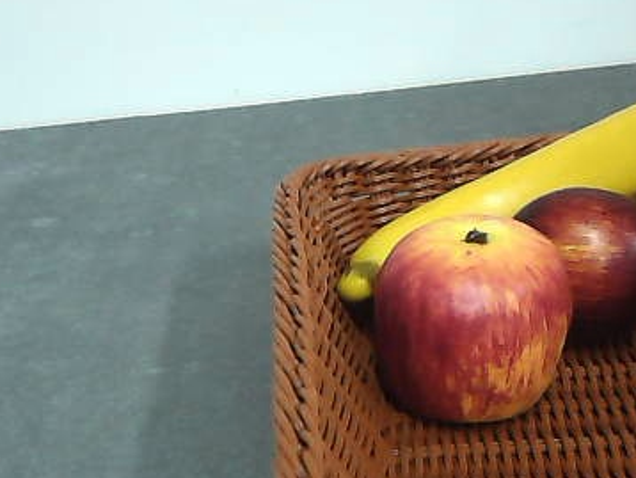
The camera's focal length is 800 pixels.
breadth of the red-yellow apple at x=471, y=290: 6.5 cm
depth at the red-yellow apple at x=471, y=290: 26.5 cm
